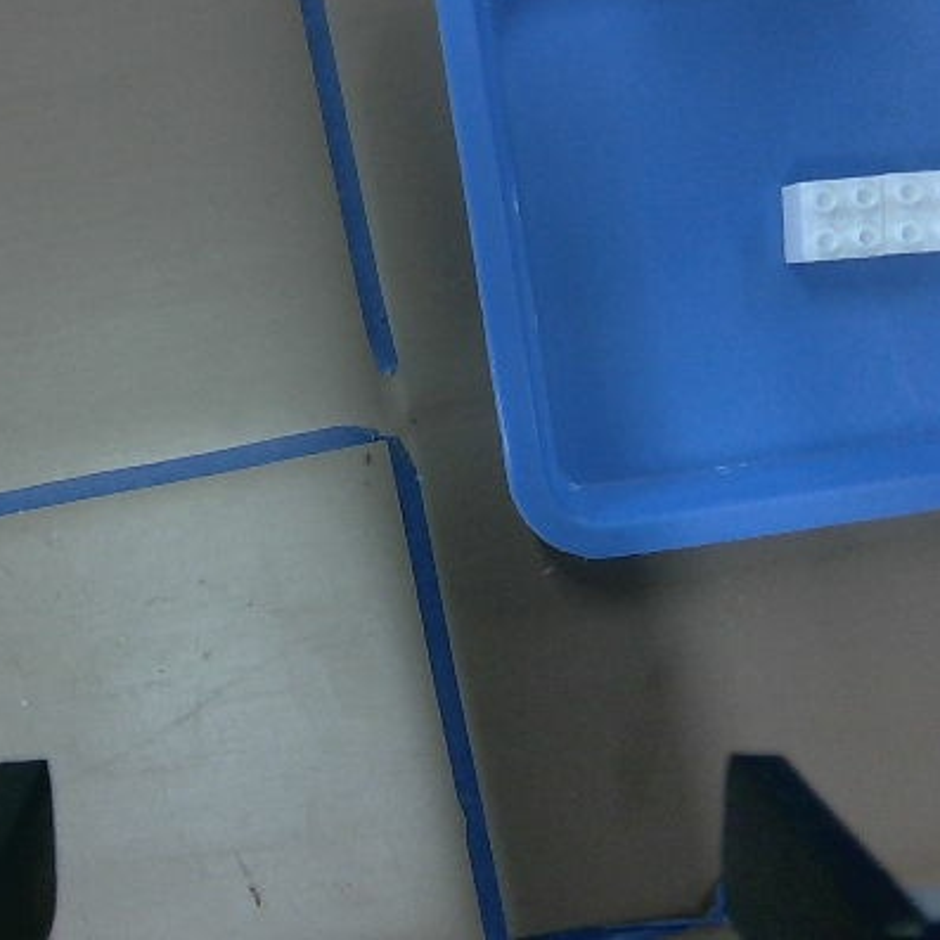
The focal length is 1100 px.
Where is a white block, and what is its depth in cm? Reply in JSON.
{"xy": [879, 216], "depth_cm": 43.7}
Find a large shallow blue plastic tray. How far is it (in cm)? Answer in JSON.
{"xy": [685, 39], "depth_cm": 45.4}
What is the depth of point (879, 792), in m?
0.474
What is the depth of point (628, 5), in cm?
45.4
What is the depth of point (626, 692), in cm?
47.5
